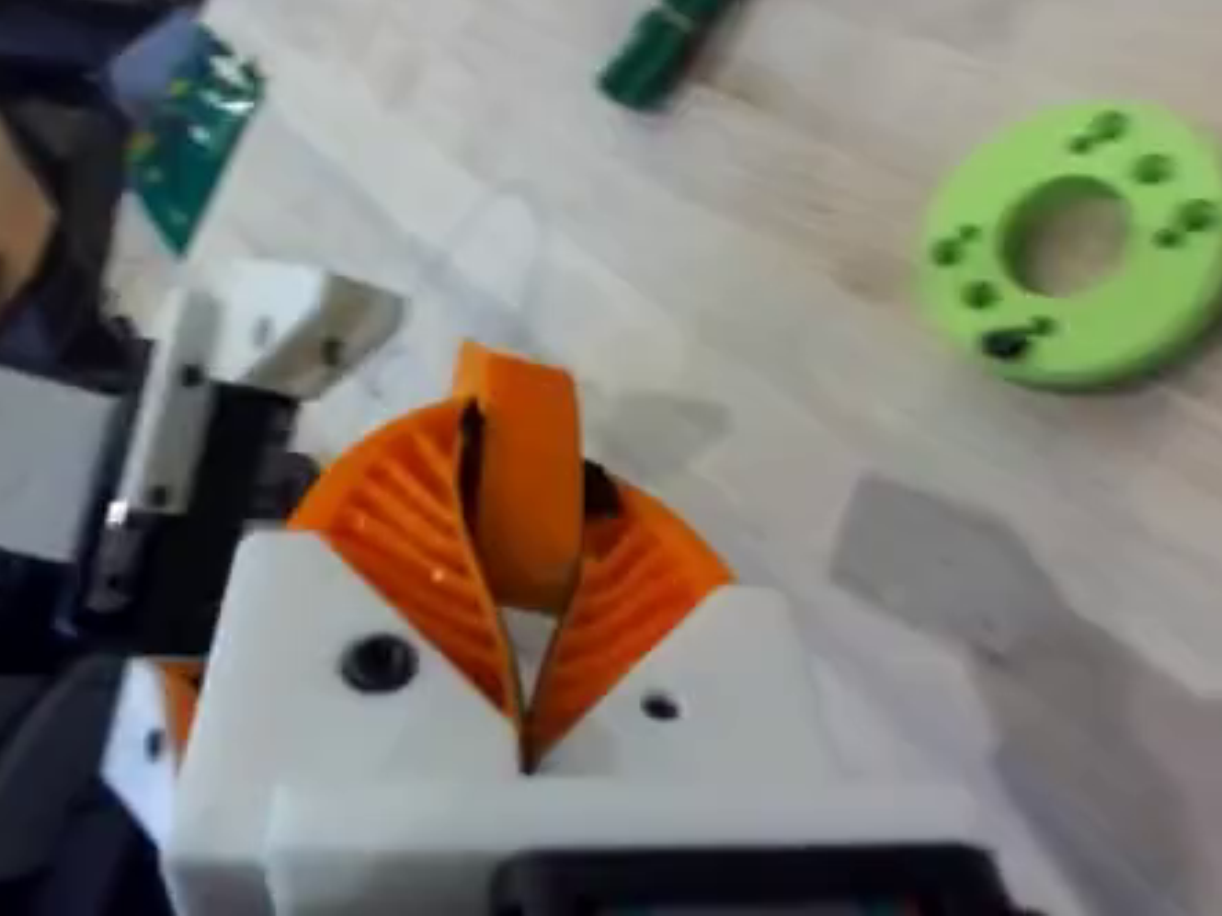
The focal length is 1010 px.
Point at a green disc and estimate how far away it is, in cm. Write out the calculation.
Location: (1093, 337)
Opposite edges: (984, 143), (1187, 346)
Apparent size = √((1187 - 984)² + (346 - 143)²) = 287 px
Physical size ≈ 8.9 cm
Depth = focal length × physical size / apparent size = 1010 × 8.9 / 287 = 31.3 cm
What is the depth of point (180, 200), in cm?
80.9
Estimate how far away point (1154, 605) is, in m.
0.280
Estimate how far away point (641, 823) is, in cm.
11.1
